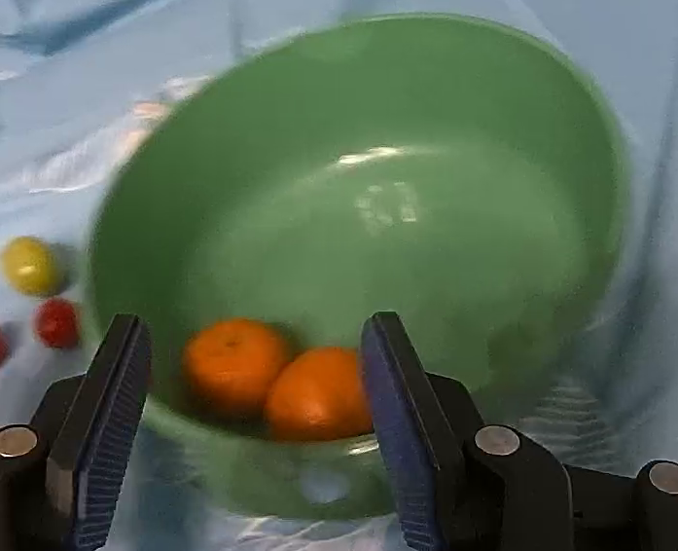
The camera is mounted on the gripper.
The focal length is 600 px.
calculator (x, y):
calculator not found
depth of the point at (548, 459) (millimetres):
80
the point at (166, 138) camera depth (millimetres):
265
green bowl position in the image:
(584, 189)
